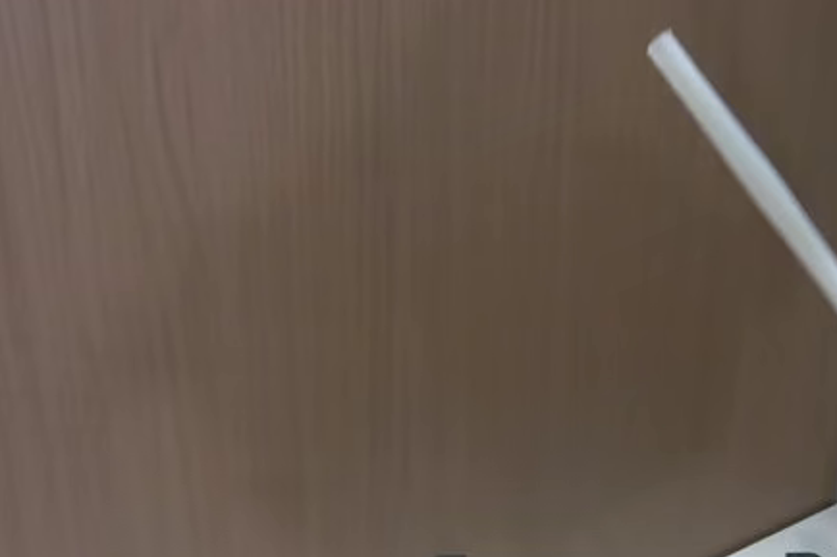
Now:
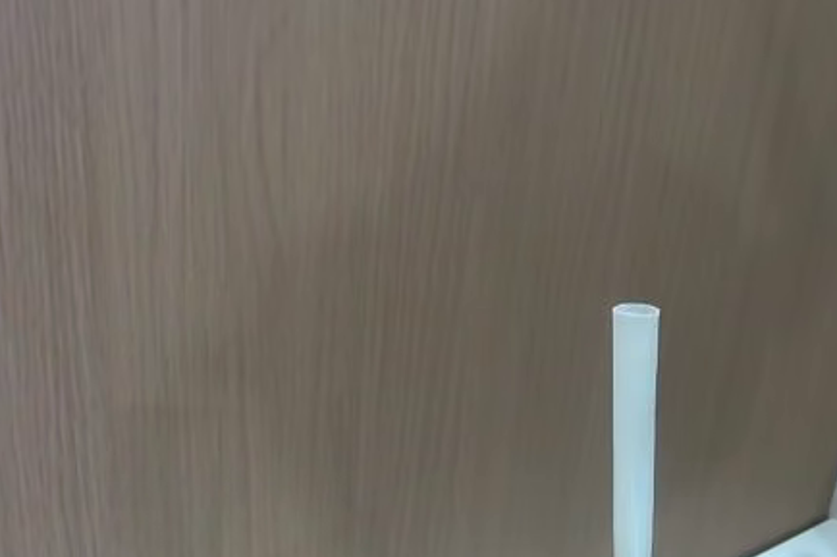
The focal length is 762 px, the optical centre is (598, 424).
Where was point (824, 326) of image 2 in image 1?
[804, 302]
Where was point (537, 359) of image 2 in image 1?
[483, 341]
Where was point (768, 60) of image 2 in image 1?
[700, 35]
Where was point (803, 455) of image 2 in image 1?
[799, 436]
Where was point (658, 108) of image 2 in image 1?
[584, 88]
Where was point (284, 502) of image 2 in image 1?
[228, 486]
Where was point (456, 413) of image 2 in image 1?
[401, 397]
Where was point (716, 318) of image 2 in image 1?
[678, 296]
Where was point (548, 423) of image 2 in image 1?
[504, 405]
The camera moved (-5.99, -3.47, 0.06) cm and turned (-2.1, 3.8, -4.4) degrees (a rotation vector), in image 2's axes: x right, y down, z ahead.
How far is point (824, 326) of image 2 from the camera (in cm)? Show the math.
Same point in image 1: (804, 302)
Lens distortion: small
Without the rotation = (804, 302) rotated by (2.1, -3.8, 4.4) degrees = (761, 290)
Disparity in x = 761 - 824 = -63 px
Pixels from centre = 761 - 598 = 163 px
Depth = (focal length * move right - pixels from centre * move ahead) / disparity = (762 * (-5.99) - 163 * 0.06) / (-63) = (-4564.38 - 9.78) / (-63) = -4574.16 / (-63) = 72.6 cm
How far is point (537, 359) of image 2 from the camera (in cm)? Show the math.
Same point in image 1: (483, 341)
Lens distortion: small
Without the rotation = (483, 341) rotated by (2.1, -3.8, 4.4) degrees = (438, 301)
Disparity in x = 438 - 537 = -99 px
Pixels from centre = 438 - 598 = -160 px
Depth = (focal length * move right - pixels from centre * move ahead) / disparity = (762 * (-5.99) - (-160) * 0.06) / (-99) = (-4564.38 - (-9.6)) / (-99) = -4554.78 / (-99) = 46.0 cm
